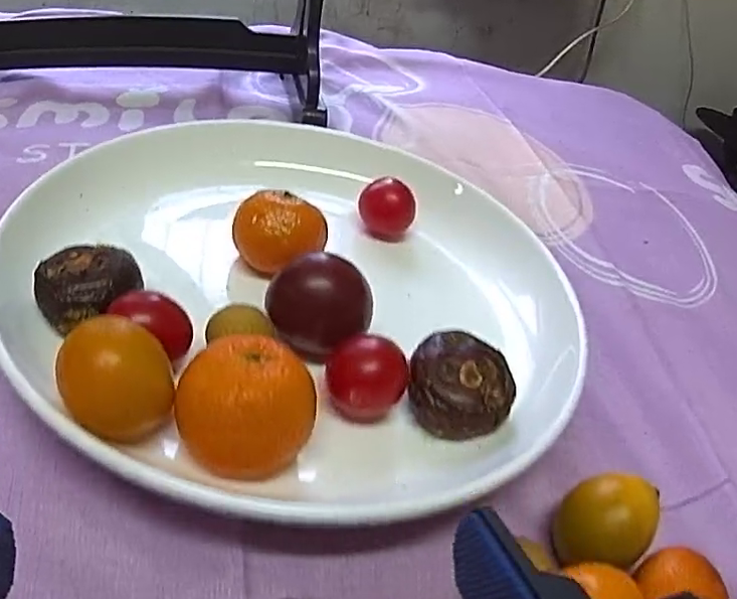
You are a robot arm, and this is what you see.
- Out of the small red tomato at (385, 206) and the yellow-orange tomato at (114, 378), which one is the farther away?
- the small red tomato
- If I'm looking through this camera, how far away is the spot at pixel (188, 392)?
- approx. 17.9 centimeters
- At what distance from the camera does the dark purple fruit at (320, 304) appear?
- approx. 22.7 centimeters
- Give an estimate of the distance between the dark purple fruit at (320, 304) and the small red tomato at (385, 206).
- approx. 10.5 centimeters
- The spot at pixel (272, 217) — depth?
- approx. 26.6 centimeters
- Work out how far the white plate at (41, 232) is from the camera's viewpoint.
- approx. 24.8 centimeters
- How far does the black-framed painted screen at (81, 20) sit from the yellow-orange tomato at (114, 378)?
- approx. 33.9 centimeters
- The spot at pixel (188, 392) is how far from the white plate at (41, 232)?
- approx. 12.9 centimeters
